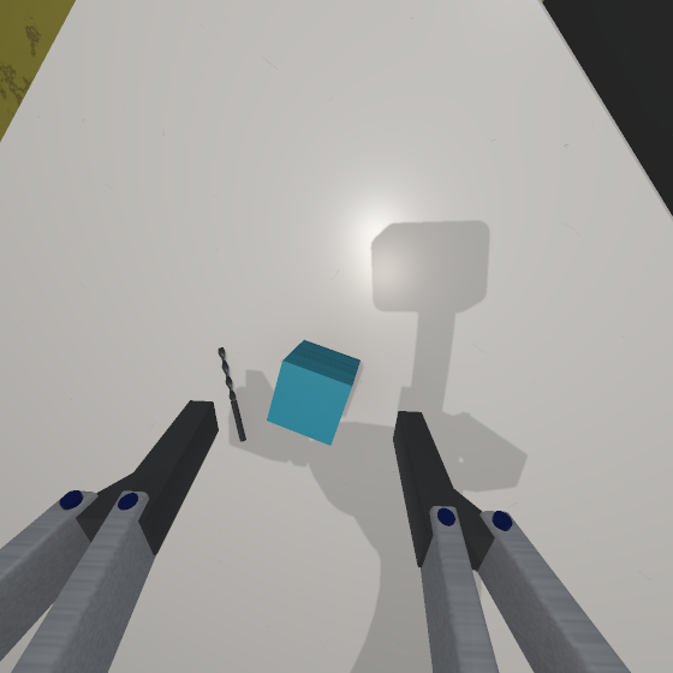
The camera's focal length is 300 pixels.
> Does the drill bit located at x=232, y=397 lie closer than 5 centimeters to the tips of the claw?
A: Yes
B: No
B
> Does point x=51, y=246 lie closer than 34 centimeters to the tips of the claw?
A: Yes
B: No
A
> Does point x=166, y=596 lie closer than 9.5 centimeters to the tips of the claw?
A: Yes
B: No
B
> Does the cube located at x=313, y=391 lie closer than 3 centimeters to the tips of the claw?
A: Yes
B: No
A
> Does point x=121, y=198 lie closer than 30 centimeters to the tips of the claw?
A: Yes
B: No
A
